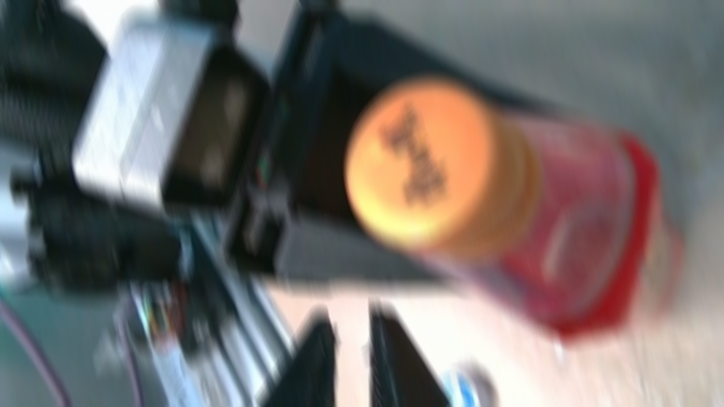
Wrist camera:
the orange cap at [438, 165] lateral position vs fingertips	Right: 1.3 cm.
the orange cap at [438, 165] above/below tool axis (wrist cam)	Up: 3.8 cm.
